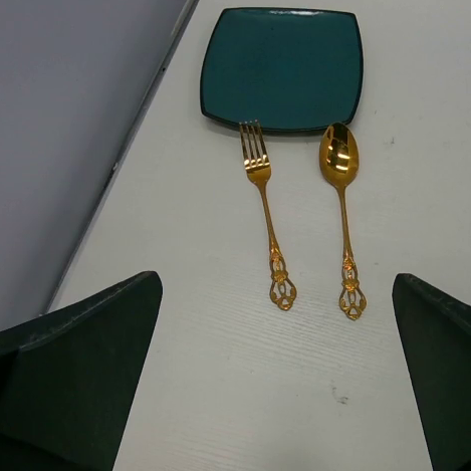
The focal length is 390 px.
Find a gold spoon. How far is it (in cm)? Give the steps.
Pixel: (338, 147)
Endpoints: (337, 123), (347, 316)
Apparent size = √((347 − 337)² + (316 − 123)²) = 193 px
Real size ≈ 19.8 cm
Distance = focal length × real size / apparent size = 390 × 19.8 / 193 = 40.0 cm
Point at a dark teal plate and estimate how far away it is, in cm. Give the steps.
Pixel: (282, 68)
Endpoints: (203, 66), (361, 73)
Apparent size = √((361 − 203)² + (73 − 66)²) = 158 px
Real size ≈ 18.3 cm
Distance = focal length × real size / apparent size = 390 × 18.3 / 158 = 45.2 cm
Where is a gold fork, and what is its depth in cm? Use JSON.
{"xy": [282, 292], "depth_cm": 37.7}
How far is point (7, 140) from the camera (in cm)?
33.0
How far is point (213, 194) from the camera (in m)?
0.42
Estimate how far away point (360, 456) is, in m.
0.33
